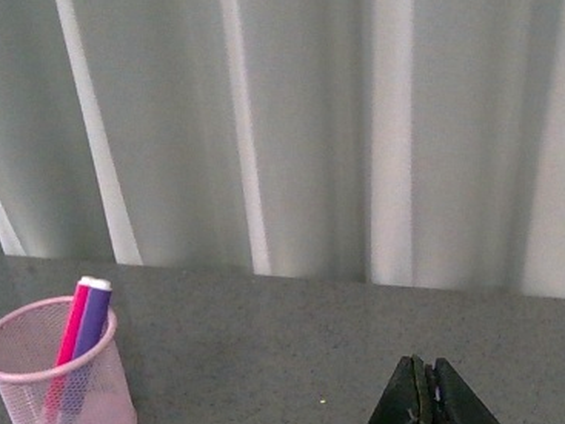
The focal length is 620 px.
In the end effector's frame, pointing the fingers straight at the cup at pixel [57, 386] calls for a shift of 20.3 cm to the left and 20.9 cm down.
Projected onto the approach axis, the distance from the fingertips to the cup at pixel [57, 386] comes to 21.6 cm.
